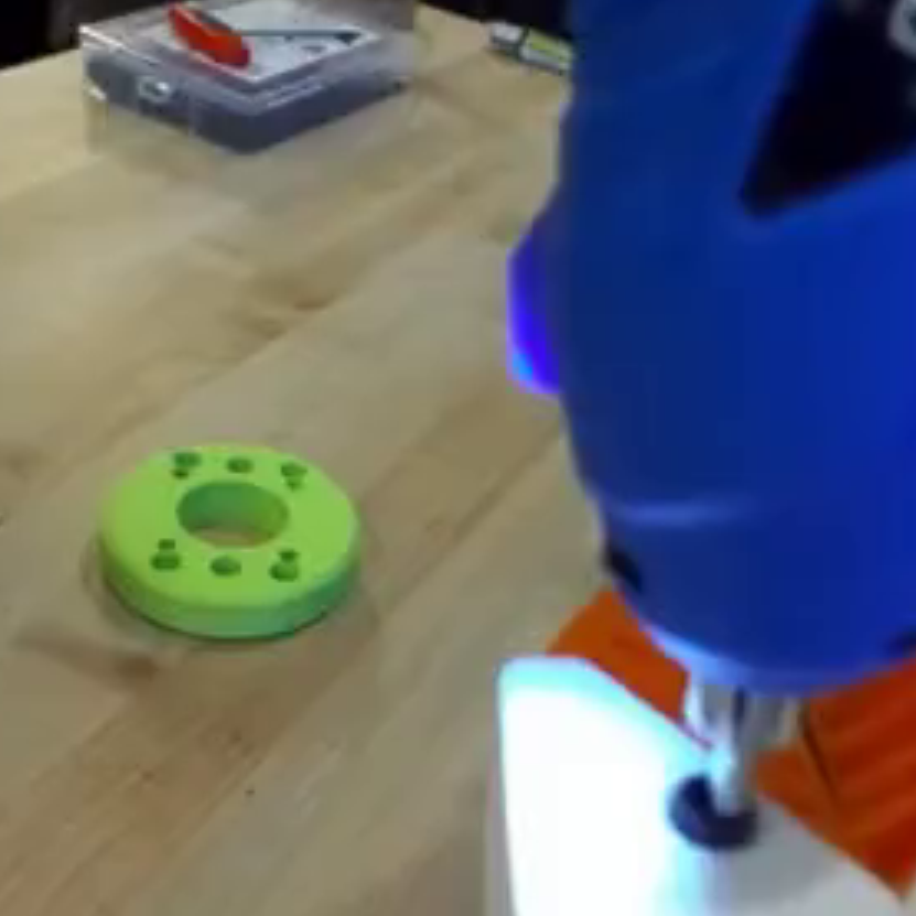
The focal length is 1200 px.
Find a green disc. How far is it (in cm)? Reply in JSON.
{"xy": [229, 517], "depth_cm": 43.0}
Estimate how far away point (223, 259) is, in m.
0.60
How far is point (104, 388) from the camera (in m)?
0.49
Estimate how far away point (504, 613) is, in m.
0.42
